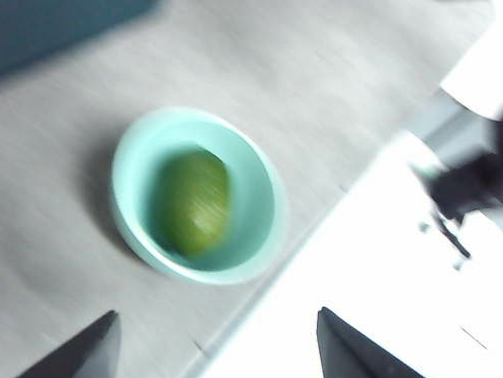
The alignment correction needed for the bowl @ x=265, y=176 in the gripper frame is 3.2 centimeters to the right and 2.3 centimeters down.
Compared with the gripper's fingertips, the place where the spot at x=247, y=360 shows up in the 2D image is lower.
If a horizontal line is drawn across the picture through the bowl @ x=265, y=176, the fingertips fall below it.
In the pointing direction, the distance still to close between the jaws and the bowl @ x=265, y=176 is 22.0 centimeters.
